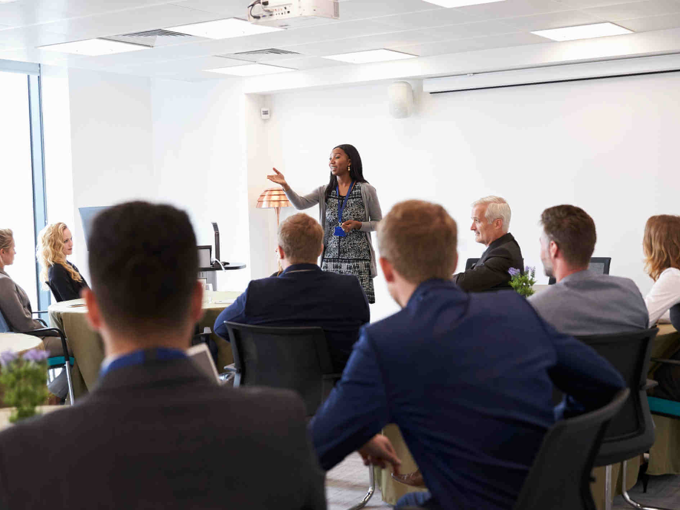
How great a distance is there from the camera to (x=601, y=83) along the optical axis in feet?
25.0

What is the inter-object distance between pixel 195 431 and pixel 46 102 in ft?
28.0

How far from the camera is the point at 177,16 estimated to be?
18.9 feet

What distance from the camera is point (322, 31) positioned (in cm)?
655

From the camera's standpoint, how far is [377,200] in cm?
578

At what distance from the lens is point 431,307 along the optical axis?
5.26 feet

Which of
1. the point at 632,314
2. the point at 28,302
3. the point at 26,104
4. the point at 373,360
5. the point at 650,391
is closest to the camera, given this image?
the point at 373,360

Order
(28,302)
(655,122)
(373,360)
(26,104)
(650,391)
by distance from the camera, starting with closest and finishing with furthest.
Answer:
(373,360) < (650,391) < (28,302) < (655,122) < (26,104)

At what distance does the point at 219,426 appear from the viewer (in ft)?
3.47

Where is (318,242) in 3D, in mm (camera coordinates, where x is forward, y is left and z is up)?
(3342, 92, 54)

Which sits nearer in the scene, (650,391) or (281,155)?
(650,391)

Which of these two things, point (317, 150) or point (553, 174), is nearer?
point (553, 174)

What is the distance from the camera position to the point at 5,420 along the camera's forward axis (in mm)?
1889

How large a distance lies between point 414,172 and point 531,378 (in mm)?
7239

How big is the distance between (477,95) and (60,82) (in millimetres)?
4607

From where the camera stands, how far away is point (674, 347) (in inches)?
144

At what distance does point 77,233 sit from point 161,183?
151 centimetres

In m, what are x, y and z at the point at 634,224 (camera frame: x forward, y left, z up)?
(7.52, -2.88, 0.29)

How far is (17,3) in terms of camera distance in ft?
17.2

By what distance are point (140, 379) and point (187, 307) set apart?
0.47 ft

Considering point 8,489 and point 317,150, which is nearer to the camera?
point 8,489

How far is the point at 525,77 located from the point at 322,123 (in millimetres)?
2549

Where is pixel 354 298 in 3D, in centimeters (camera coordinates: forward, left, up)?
(323, -6, -18)
